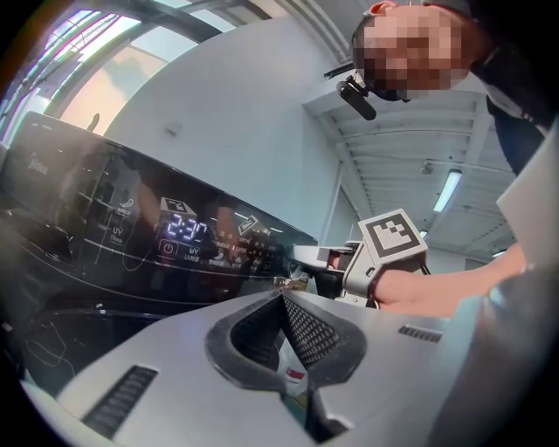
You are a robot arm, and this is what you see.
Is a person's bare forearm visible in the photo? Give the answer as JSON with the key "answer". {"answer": "yes"}
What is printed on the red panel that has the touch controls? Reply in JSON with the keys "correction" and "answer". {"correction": "The panel with the touch controls is black, not red.", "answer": "It has small white icons and lettering printed on it."}
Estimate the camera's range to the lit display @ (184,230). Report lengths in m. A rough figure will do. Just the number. 0.12
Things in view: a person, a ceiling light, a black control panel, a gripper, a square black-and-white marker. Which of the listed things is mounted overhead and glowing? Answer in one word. Light
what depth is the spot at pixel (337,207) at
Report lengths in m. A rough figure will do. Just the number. 2.46
